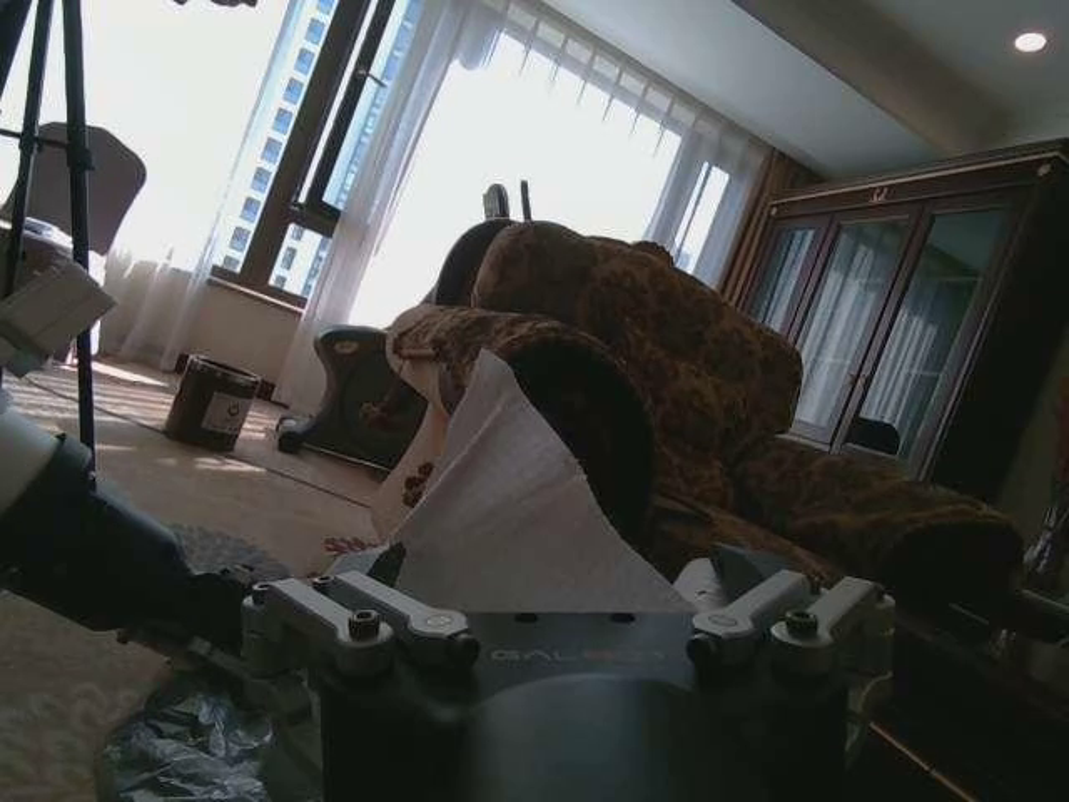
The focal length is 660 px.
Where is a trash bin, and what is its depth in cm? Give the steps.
Pixel: (217, 393)
Edges: (197, 446), (225, 365)
Apparent span = √((225 − 197)² + (446 − 365)²) = 86 px
Actual span ≈ 26.5 cm
Depth = focal length × actual span / apparent span = 660 × 26.5 / 86 = 203.4 cm
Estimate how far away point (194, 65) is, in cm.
282.4
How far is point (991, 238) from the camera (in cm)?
247.2
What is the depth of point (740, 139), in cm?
369.6
